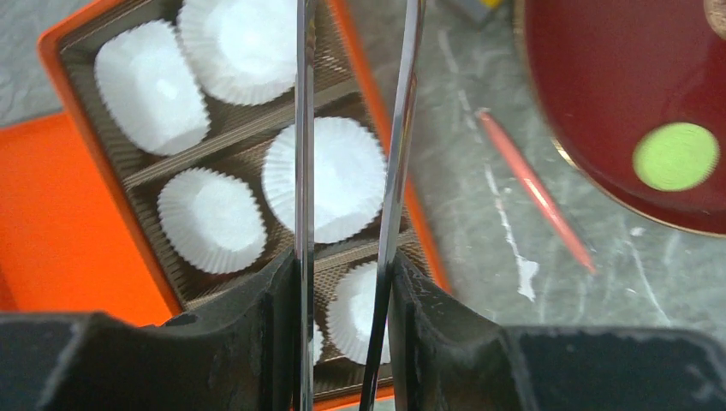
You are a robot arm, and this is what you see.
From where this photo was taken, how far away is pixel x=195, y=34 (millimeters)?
Estimated at 262 millimeters.
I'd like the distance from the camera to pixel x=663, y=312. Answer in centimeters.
Somewhere near 27.6 centimeters.
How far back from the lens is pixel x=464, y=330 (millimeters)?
Around 69 millimeters.
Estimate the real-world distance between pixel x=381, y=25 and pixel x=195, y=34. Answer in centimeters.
The distance is about 13.3 centimeters.
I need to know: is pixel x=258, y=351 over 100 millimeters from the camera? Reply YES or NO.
NO
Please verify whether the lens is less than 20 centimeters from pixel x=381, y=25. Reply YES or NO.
NO
